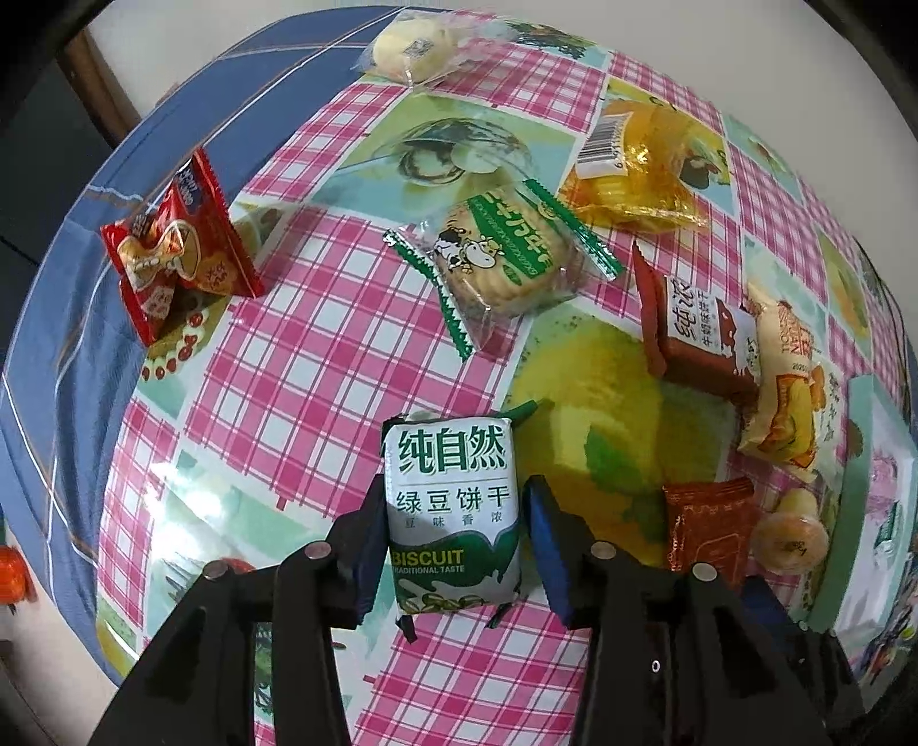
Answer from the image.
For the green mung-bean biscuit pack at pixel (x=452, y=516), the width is 39 mm.
